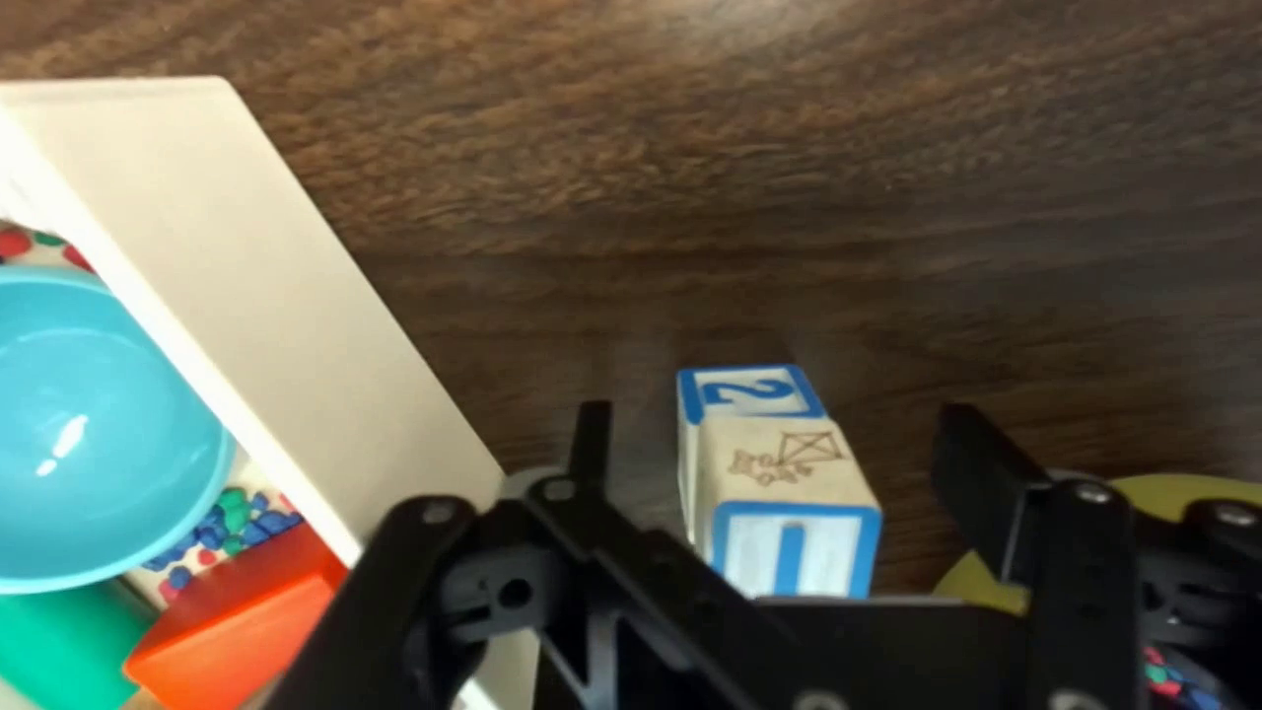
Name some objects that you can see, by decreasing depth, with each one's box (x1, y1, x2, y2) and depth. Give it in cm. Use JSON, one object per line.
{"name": "green cylinder", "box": [0, 580, 157, 710], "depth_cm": 17.0}
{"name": "orange block", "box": [124, 524, 346, 710], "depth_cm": 15.8}
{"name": "light blue bowl", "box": [0, 266, 235, 594], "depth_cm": 15.1}
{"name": "white box", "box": [678, 365, 881, 598], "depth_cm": 12.2}
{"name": "white box", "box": [0, 77, 537, 710], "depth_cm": 11.5}

